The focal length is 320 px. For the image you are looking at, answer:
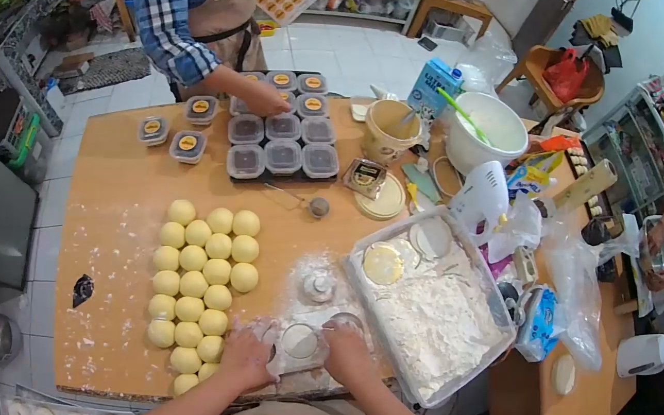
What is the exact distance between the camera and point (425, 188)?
0.760 meters

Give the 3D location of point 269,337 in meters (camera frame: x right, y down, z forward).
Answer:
(-0.105, 0.227, 0.514)

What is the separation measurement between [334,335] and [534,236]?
0.539 metres

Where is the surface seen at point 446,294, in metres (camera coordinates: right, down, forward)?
(0.256, 0.183, 0.646)

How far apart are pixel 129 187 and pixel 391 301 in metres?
0.628

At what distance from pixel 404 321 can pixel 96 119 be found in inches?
36.35

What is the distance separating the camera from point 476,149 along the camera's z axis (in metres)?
0.657

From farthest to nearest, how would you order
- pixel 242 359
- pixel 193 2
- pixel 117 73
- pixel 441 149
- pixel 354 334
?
1. pixel 117 73
2. pixel 441 149
3. pixel 193 2
4. pixel 354 334
5. pixel 242 359

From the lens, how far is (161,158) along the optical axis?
65.9cm

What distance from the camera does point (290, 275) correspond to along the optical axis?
61.8cm

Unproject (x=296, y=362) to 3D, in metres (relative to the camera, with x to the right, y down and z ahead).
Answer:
(-0.059, 0.286, 0.535)

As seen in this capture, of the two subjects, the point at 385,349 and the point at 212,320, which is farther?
the point at 385,349

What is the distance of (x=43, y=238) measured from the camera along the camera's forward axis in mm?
1153

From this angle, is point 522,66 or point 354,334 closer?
point 354,334

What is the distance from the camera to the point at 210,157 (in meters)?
0.696

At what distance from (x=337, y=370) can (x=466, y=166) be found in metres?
0.538

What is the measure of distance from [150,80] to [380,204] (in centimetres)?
175.0

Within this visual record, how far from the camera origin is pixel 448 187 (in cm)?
77.6

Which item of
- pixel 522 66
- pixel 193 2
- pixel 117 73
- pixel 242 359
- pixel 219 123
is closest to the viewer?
pixel 242 359

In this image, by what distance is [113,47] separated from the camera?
1626 mm

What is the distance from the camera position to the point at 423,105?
31.46 inches

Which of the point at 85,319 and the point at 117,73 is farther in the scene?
the point at 117,73

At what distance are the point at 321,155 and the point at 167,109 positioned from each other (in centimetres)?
42.5
